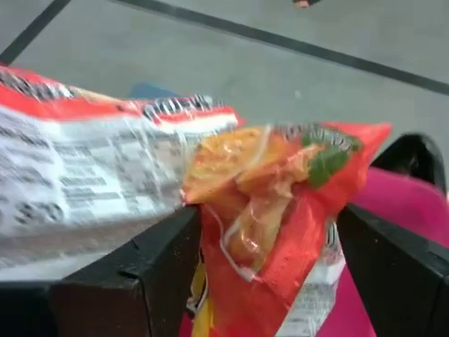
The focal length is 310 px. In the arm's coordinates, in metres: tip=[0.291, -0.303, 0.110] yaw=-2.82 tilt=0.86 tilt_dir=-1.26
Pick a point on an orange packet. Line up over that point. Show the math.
Orange packet: pixel (268, 220)
Going straight down, the gripper lands at: (276, 220)
Gap right in the image ≈ -0.003 m
Gap up in the image ≈ -0.003 m
Image right, in the arm's axes = (cos(yaw), sin(yaw)) = (cos(-2.82), sin(-2.82)) = (-0.949, -0.316)
Image up, in the arm's axes = (-sin(yaw), cos(yaw)) = (0.316, -0.949)
Move = gap right * image right + gap up * image up = -0.003 * (-0.949, -0.316) + (-0.003) * (0.316, -0.949) = (0.002, 0.004) m
Target = tip + move = (0.291, -0.303) + (0.002, 0.004) = (0.293, -0.299) m
Distance to move = sqrt(0.002^2 + 0.004^2) = 0.004 m
Already lined up (within 0.02 m)? 0.004 < 0.02, so yes
